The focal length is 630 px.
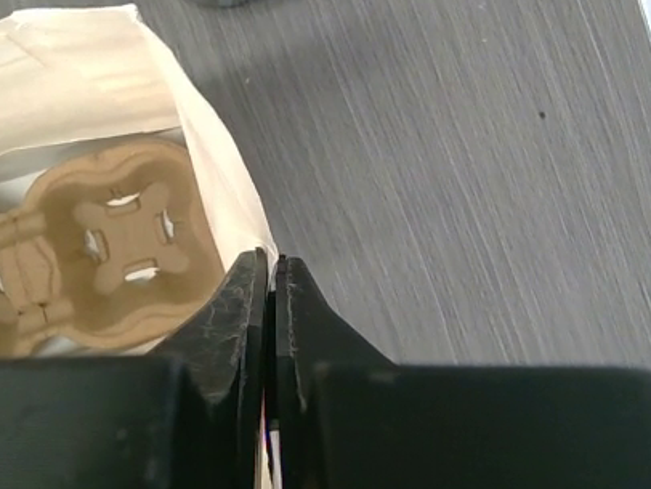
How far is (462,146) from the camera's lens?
409 mm

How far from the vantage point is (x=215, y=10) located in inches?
14.37

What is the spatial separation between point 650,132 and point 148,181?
336mm

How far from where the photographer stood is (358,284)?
409 mm

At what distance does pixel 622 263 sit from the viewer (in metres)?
0.445

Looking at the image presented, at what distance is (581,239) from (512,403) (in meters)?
0.433

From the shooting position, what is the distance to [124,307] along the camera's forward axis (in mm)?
345

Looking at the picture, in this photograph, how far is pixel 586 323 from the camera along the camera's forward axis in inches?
17.57

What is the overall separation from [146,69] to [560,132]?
311mm

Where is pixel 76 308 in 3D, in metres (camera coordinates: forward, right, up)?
(0.340, -0.137, -0.035)

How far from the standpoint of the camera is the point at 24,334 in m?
0.338

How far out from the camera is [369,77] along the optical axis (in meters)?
0.390

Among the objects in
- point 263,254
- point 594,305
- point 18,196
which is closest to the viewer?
point 263,254

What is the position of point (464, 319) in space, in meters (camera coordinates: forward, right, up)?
(0.427, 0.091, -0.049)

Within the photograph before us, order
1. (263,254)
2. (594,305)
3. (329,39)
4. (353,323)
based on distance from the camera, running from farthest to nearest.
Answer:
1. (594,305)
2. (353,323)
3. (329,39)
4. (263,254)

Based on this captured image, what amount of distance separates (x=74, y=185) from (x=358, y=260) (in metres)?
0.180

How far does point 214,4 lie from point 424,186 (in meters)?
0.173

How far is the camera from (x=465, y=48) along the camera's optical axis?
0.400 metres

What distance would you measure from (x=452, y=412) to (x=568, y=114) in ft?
1.400

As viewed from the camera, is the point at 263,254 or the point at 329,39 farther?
the point at 329,39

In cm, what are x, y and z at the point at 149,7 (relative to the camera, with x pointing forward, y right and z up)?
(35.7, -10.4, 14.1)

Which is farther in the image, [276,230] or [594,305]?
[594,305]

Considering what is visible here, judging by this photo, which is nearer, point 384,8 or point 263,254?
point 263,254
